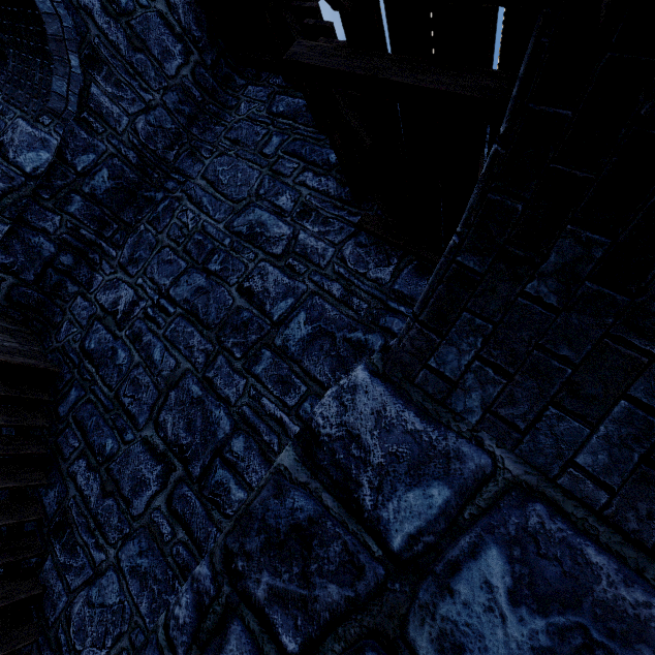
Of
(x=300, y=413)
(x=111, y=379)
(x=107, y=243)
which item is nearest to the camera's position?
(x=300, y=413)

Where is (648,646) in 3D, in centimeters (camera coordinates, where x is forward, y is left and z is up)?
(112, -108, -107)

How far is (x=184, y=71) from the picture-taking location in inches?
216

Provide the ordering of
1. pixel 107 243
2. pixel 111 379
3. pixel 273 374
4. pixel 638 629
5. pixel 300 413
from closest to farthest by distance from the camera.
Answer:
pixel 638 629, pixel 300 413, pixel 273 374, pixel 111 379, pixel 107 243

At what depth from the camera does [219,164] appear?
17.7 feet

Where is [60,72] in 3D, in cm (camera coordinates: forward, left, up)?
(439, 356, 340)

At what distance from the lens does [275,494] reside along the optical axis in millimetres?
1725

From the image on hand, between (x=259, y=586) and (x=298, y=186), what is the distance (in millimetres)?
4413

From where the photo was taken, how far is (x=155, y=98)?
17.7ft

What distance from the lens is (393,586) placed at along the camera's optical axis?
1.41m

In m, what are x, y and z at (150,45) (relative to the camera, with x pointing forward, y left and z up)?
(5.00, 2.69, 4.28)

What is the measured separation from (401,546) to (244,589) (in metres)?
0.81

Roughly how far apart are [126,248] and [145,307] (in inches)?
53.7

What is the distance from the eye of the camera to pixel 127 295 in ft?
16.8

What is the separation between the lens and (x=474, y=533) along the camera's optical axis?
1375mm

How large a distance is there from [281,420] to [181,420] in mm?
1365

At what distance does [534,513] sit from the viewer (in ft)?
4.36

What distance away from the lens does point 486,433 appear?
148cm

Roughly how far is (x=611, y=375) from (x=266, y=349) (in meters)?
3.22

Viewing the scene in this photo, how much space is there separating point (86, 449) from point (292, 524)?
13.7 feet

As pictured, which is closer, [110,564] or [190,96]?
[110,564]

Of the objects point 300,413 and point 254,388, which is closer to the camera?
point 300,413
